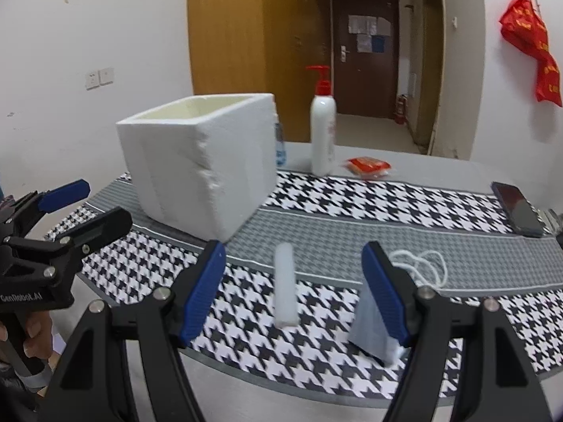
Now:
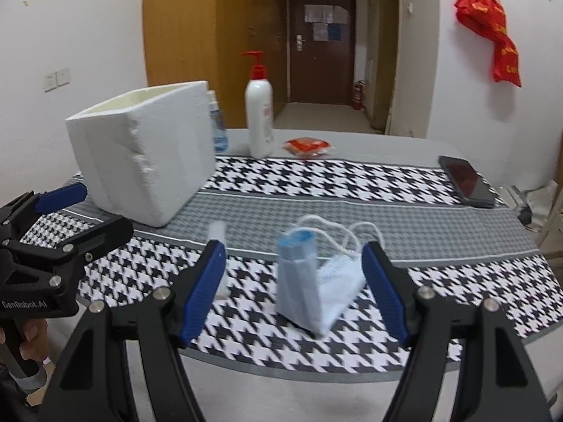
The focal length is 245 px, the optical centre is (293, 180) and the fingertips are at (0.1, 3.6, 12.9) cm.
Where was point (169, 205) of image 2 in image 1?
[232, 222]
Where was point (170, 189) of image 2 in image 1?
[234, 206]
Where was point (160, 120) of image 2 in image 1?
[228, 134]
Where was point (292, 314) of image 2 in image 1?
[367, 344]
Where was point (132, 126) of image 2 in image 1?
[201, 139]
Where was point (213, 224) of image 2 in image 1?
[280, 245]
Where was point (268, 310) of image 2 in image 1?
[339, 338]
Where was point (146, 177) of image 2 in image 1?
[211, 194]
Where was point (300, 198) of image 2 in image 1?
[365, 222]
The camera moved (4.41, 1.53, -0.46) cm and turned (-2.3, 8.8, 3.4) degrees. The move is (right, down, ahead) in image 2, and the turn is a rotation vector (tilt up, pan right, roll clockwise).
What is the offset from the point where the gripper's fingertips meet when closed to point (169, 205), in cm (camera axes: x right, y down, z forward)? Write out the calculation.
In image 1: (232, 222)
Lens distortion: too large to triangulate
Estimated depth ≈ 29.8 cm
Right of the camera ≈ -16.6 cm
Down from the camera ≈ 3.3 cm
Offset = (right, down, depth) − fingertips = (-16.6, 3.3, 29.8) − (0.1, 3.6, 12.9) = (-16.7, -0.3, 16.9) cm
Would the fingertips close on that exact spot? no
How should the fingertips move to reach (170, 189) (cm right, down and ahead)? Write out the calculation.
In image 1: (234, 206)
Lens distortion: too large to triangulate
Estimated depth ≈ 29.8 cm
Right of the camera ≈ -16.3 cm
Down from the camera ≈ 1.3 cm
Offset = (right, down, depth) − fingertips = (-16.3, 1.3, 29.8) − (0.1, 3.6, 12.9) = (-16.4, -2.3, 16.9) cm
Would the fingertips close on that exact spot? no
